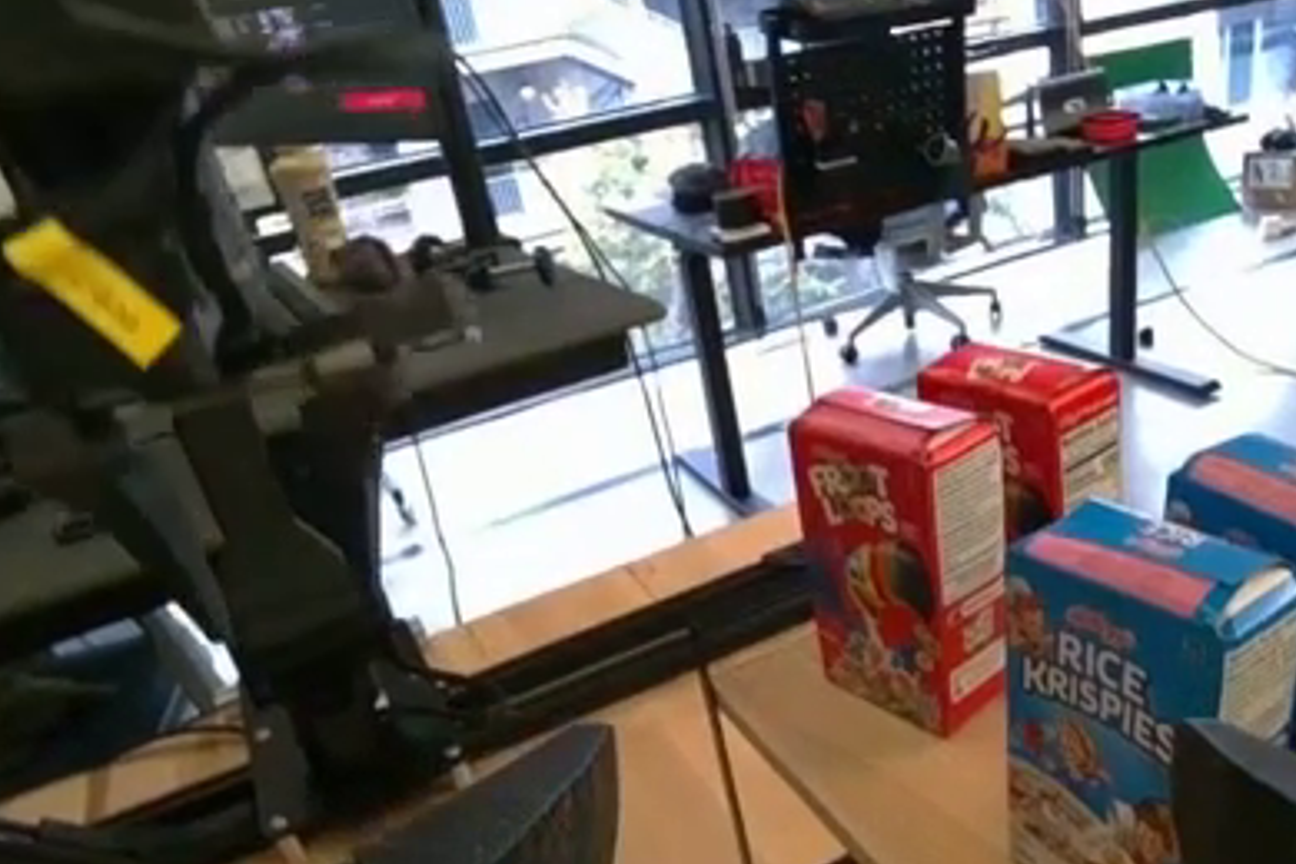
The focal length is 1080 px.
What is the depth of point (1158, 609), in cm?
27.6
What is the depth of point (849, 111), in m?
2.333
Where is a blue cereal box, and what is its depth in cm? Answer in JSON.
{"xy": [1158, 613], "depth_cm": 27.6}
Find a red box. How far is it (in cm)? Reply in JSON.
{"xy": [892, 456], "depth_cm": 38.6}
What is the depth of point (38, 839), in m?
0.603
